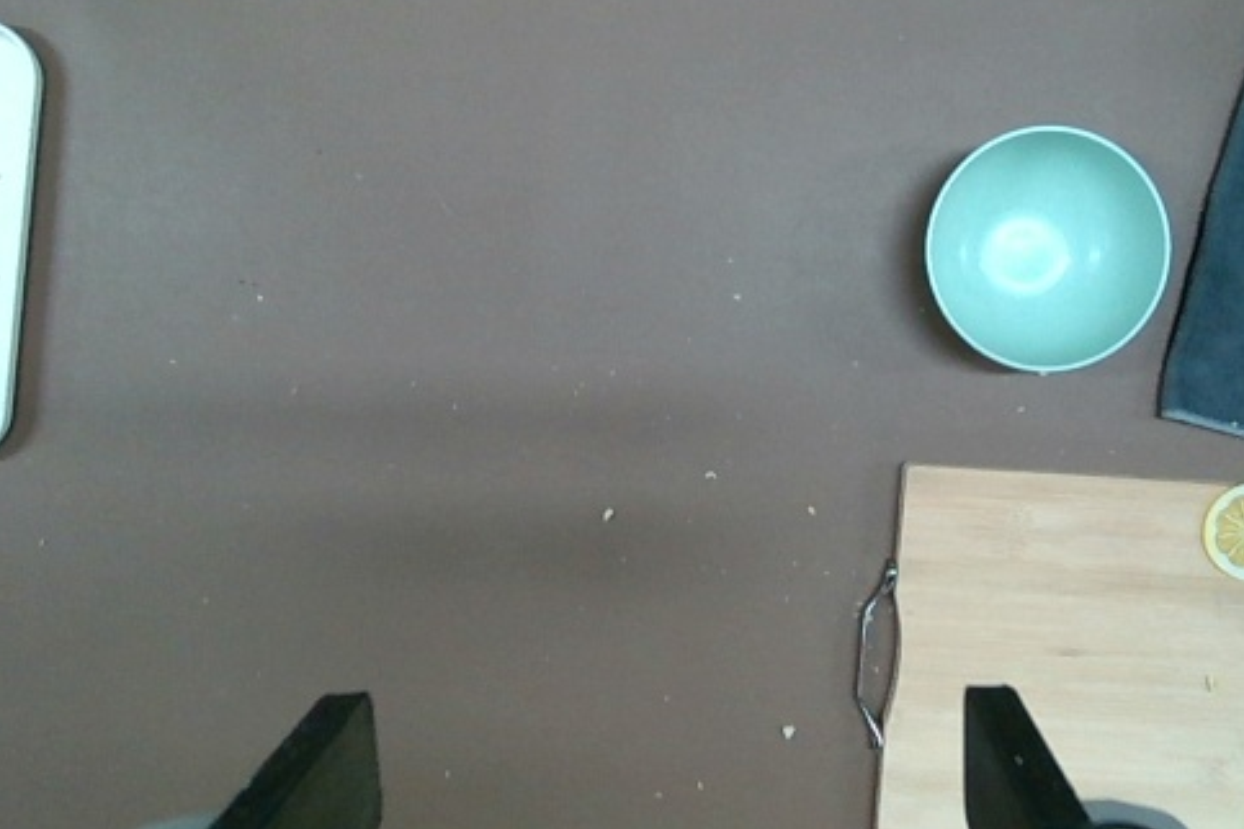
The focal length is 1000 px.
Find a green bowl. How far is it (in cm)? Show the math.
Pixel: (1046, 253)
Edge pixels: (925, 249), (1170, 249)
Size in the image = 1170 − 925 = 245 px
Physical size ≈ 13.2 cm
Depth = focal length × physical size ÷ size in the image = 1000 × 13.2 ÷ 245 = 53.9 cm
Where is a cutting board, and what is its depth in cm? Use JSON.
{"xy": [1070, 588], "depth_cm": 59.0}
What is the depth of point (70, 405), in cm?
60.1
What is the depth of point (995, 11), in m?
0.585
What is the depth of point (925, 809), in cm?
59.7
